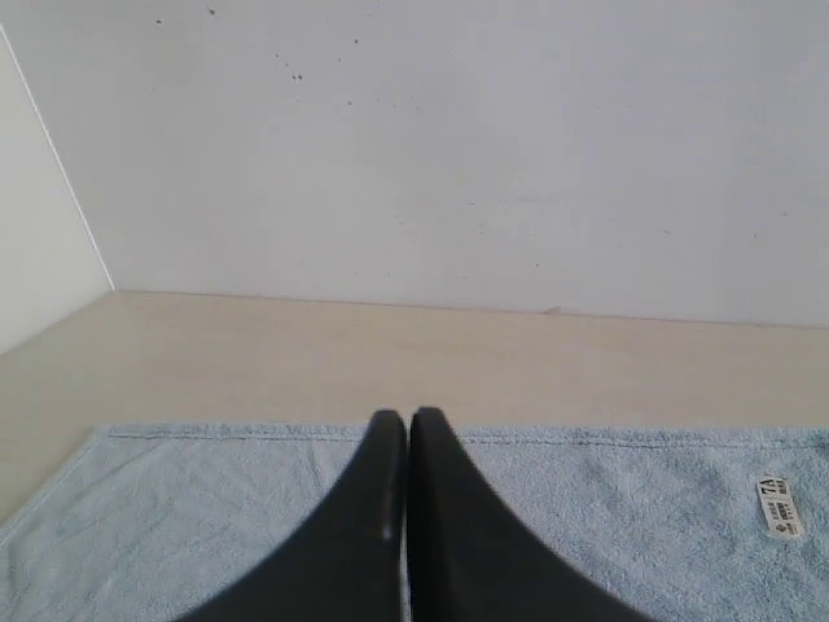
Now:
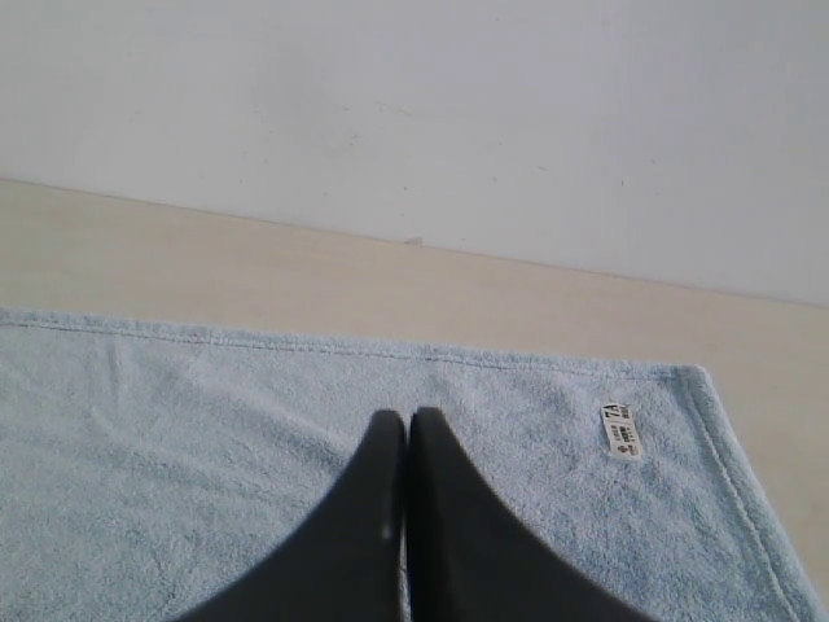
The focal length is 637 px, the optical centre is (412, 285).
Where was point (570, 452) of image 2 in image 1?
[728, 535]
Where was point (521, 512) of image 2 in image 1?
[683, 599]
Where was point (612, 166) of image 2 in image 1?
[740, 225]
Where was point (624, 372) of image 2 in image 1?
[779, 441]
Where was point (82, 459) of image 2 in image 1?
hidden
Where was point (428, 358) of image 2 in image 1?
[580, 442]
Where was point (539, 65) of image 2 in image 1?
[650, 145]
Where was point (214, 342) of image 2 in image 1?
hidden
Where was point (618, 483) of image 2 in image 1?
[778, 566]
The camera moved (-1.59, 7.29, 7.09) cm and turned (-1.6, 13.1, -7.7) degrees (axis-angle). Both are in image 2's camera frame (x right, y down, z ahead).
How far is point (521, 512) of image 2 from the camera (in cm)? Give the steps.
In image 1: (683, 599)
Lens distortion: small
Without the rotation = (683, 599) rotated by (1.6, -13.1, 7.7) degrees = (483, 581)
Parallax in y = 581 - 512 = 69 px
Pixels from centre = 581 - 285 = 296 px
Depth = (focal length * move down - pixels from centre * move ahead) / parallax = (637 * 7.29 - 296 * 7.09) / 69 = (4643.73 - 2098.64) / 69 = 2545.09 / 69 = 36.9 cm
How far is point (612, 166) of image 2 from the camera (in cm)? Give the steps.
In image 1: (740, 225)
Lens distortion: small
Without the rotation = (740, 225) rotated by (1.6, -13.1, 7.7) degrees = (579, 244)
Parallax in y = 244 - 166 = 78 px
Pixels from centre = 244 - 285 = -41 px
Depth = (focal length * move down - pixels from centre * move ahead) / parallax = (637 * 7.29 - (-41) * 7.09) / 78 = (4643.73 - (-290.69)) / 78 = 4934.42 / 78 = 63.3 cm
